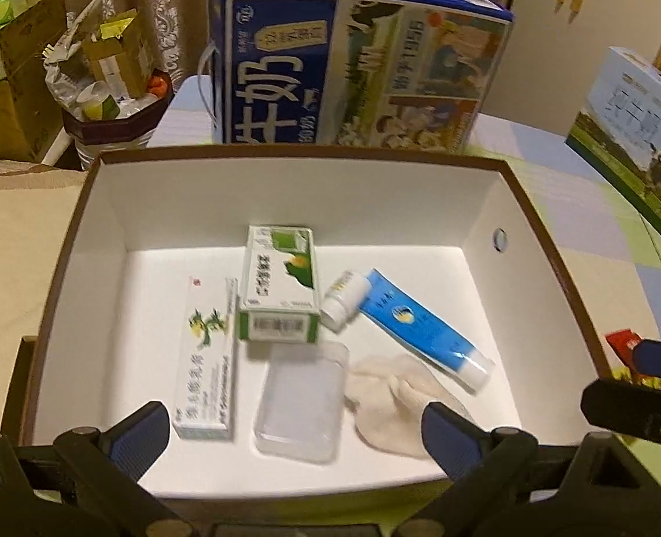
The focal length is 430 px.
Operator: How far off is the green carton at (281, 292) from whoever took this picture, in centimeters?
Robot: It's 30cm away.
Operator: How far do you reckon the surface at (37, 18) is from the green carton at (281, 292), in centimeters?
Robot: About 107cm, straight-line.
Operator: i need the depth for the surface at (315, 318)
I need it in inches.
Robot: Around 12in.
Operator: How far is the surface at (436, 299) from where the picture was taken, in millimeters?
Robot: It's 392mm away.
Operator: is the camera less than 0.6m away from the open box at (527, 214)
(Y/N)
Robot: Y.
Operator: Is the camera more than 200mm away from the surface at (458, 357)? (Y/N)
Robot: Y.
